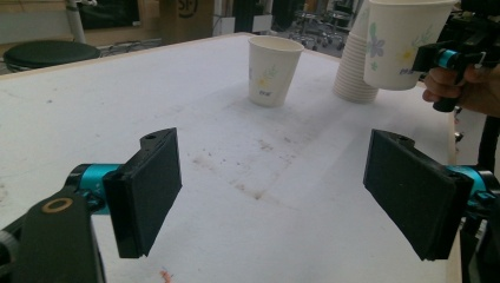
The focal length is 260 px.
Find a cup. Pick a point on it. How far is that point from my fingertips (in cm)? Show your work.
Where the fingertips would meet: pixel (272, 158), depth ≈ 11.4 cm
Cup: pixel (275, 51), depth ≈ 30.6 cm
Forward = object depth - fingertip depth = 30.6 - 11.4 = 19.2 cm
Right of the fingertips ≈ 2.0 cm
Down from the fingertips ≈ -11.5 cm
Straight-line distance = sqrt(forward^2 + right^2 + down^2) = sqrt(19.2^2 + 2.0^2 + (-11.5)^2) = 22.5 cm
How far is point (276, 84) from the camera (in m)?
0.334
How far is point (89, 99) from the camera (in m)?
0.316
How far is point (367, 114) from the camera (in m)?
0.377
